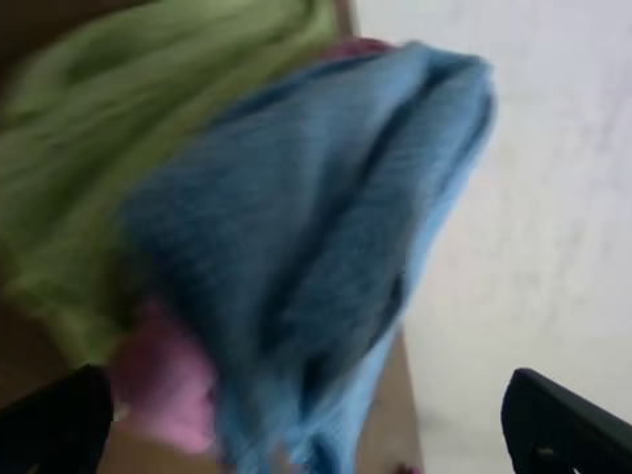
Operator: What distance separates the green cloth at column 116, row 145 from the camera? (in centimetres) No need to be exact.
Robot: Roughly 11 centimetres from the viewpoint.
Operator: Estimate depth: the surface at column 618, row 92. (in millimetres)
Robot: Somewhere near 276 millimetres.
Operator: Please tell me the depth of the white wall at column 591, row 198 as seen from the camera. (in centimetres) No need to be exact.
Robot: It's roughly 33 centimetres from the lens.
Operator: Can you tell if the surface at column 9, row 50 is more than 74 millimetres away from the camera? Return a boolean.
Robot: true
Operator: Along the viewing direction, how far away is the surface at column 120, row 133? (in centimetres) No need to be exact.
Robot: Roughly 11 centimetres from the viewpoint.
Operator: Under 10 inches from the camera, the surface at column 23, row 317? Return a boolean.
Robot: true
